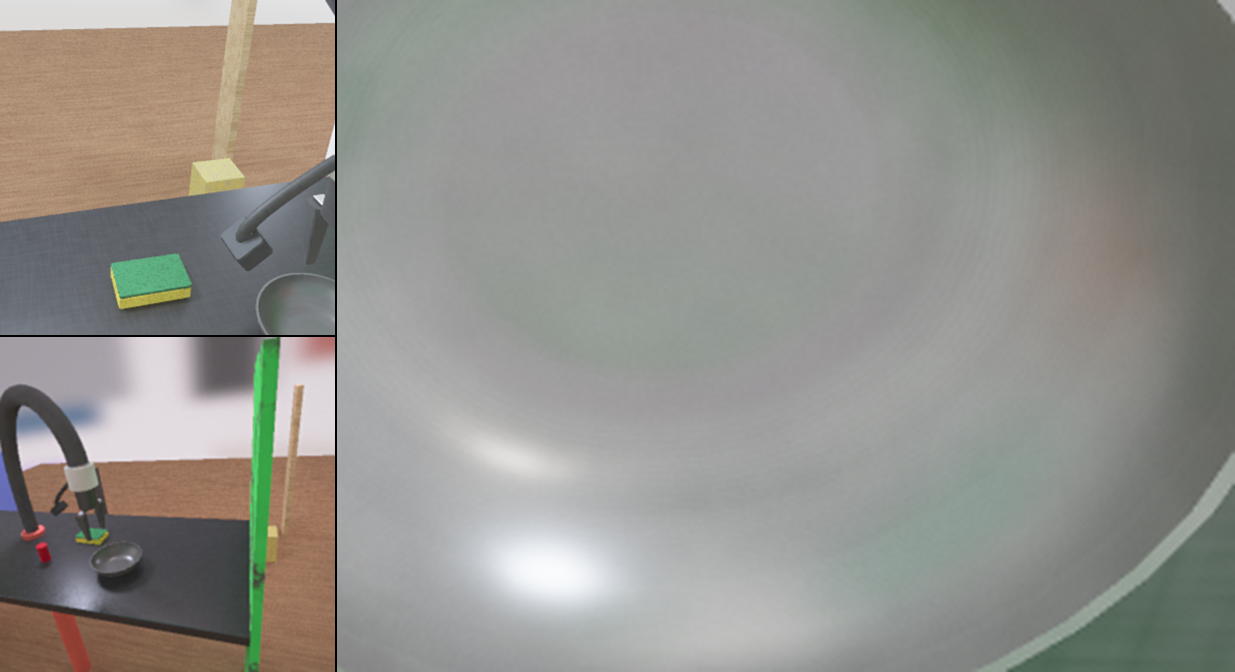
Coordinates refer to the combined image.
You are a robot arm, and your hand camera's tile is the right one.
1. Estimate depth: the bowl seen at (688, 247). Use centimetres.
24.4 cm.
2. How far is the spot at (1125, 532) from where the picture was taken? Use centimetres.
24.5 cm.
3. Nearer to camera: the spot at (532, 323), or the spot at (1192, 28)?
The spot at (1192, 28).
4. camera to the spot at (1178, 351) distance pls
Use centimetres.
23.6 cm.
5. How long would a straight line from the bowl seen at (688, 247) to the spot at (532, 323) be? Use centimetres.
2.8 cm.
